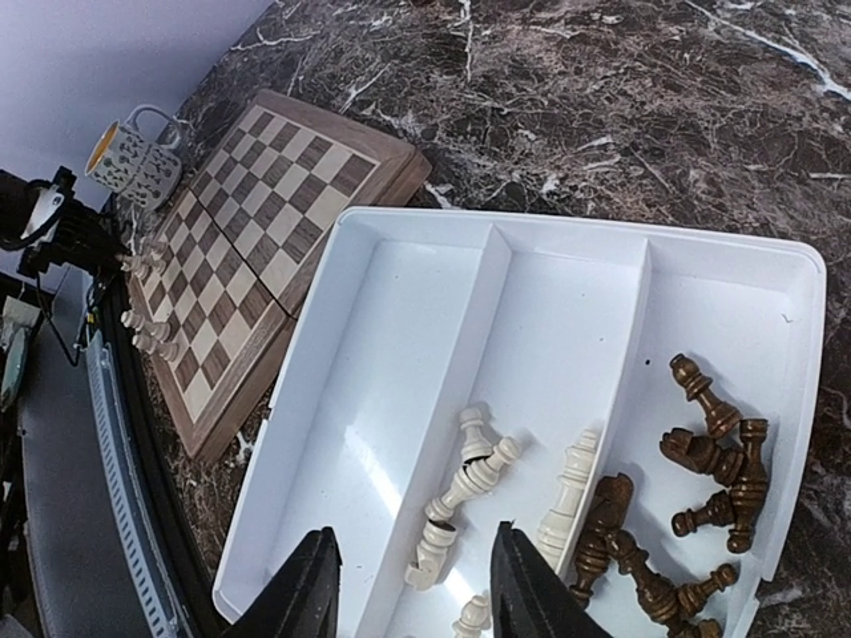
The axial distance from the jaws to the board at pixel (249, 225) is 11.8 inches.
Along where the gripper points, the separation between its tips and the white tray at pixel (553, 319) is 5.7 inches.
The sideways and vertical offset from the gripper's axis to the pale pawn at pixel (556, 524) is 2.5 inches right and 2.9 inches down.
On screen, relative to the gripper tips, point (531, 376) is higher.
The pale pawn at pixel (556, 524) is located 4.5 inches from the end effector's fingertips.
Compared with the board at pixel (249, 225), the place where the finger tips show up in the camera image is lower.
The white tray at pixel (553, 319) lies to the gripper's right.
